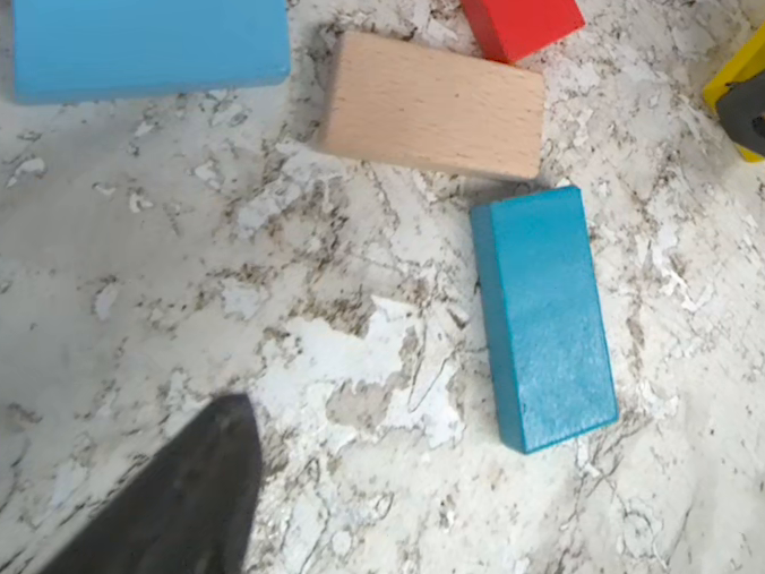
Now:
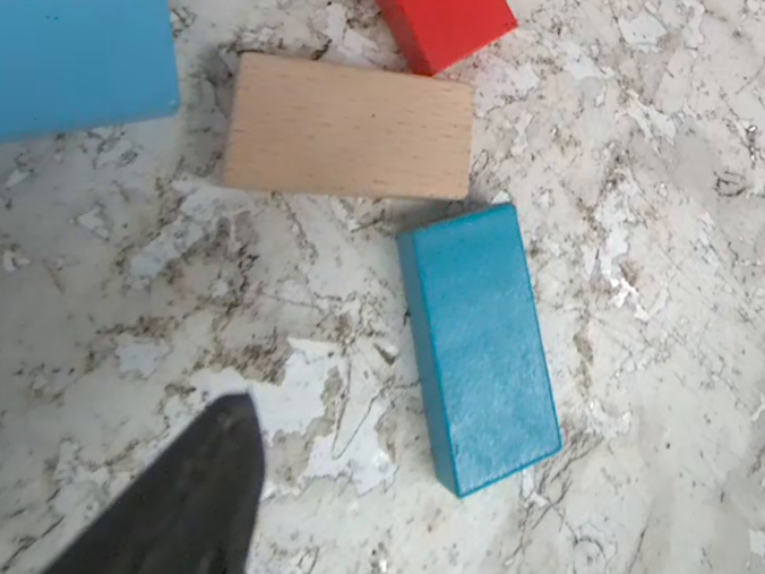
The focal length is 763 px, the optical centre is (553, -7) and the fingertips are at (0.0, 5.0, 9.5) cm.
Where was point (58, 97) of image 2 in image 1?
[185, 58]
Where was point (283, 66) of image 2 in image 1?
[380, 44]
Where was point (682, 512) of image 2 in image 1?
[724, 496]
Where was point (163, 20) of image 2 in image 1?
out of view
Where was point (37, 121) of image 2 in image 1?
[167, 79]
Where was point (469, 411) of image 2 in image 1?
[535, 374]
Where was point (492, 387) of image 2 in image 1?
[556, 354]
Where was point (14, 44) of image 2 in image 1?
[152, 7]
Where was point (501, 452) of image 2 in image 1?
[564, 415]
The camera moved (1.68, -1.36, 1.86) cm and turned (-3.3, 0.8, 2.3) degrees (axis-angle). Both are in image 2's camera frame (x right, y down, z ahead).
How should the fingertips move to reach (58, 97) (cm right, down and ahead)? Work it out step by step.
In image 1: (185, 58)
Lens distortion: small
With the camera's turn undone = (185, 58) rotated by (3.3, -0.8, -2.3) degrees = (175, 29)
Disparity in x = 175 − 58 = 117 px
Pixels from centre = 175 − 553 = -378 px
Depth = (focal length × move right − pixels from centre × move ahead) / disparity = (763 × 1.68 − (-378) × 1.86) / 117 = (1281.84 − (-703.08)) / 117 = 1984.92 / 117 = 17.0 cm
Right of the camera = (x − centre x) × depth / focal length = (58 − 553) × 17.0 / 763 = -11.0 cm
Down from the camera = (y − centre y) × depth / focal length = (97 − (-7)) × 17.0 / 763 = 2.3 cm
Offset = (right, down, depth) − fingertips = (-11.0, 2.3, 17.0) − (0.0, 5.0, 9.5) = (-11.0, -2.7, 7.5) cm
If I closed now, would that point be between the fingertips? no
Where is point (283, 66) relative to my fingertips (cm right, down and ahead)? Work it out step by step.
In image 1: (380, 44)
Lens distortion: small
With the camera's turn undone = (380, 44) rotated by (3.3, -0.8, -2.3) degrees = (371, 7)
Disparity in x = 371 − 283 = 88 px
Pixels from centre = 371 − 553 = -182 px
Depth = (focal length × move right − pixels from centre × move ahead) / disparity = (763 × 1.68 − (-182) × 1.86) / 88 = (1281.84 − (-338.52)) / 88 = 1620.36 / 88 = 18.4 cm
Right of the camera = (x − centre x) × depth / focal length = (283 − 553) × 18.4 / 763 = -6.5 cm
Down from the camera = (y − centre y) × depth / focal length = (66 − (-7)) × 18.4 / 763 = 1.8 cm
Offset = (right, down, depth) − fingertips = (-6.5, 1.8, 18.4) − (0.0, 5.0, 9.5) = (-6.5, -3.2, 8.9) cm
If I closed now, would that point be between the fingertips? no
